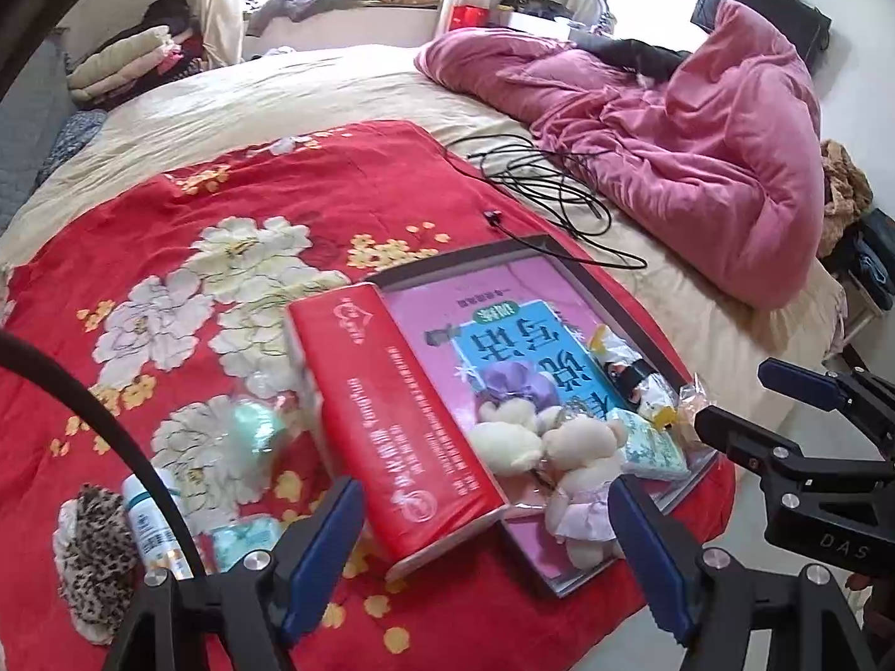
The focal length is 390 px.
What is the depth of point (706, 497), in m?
0.314
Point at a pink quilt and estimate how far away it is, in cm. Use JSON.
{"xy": [708, 156], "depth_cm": 46.7}
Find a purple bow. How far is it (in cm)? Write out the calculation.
Location: (509, 378)
Edge pixels: (481, 379), (557, 390)
Apparent size = sqrt((557 - 481)^2 + (390 - 379)^2) = 77 px
True size: about 6.0 cm
Depth = focal length * true size / apparent size = 390 * 6.0 / 77 = 30.4 cm
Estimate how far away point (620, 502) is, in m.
0.110
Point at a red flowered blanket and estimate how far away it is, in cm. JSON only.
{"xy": [162, 293], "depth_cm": 30.7}
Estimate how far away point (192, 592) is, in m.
0.060
